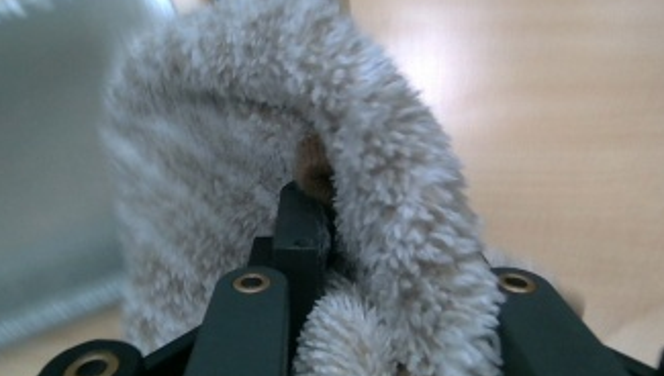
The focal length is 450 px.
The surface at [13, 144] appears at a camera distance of 20.4 centimetres.
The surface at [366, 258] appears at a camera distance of 7.8 centimetres.
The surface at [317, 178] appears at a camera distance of 8.9 centimetres.
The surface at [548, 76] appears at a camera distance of 21.5 centimetres.
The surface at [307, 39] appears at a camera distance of 8.5 centimetres.
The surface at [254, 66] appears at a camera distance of 8.9 centimetres.
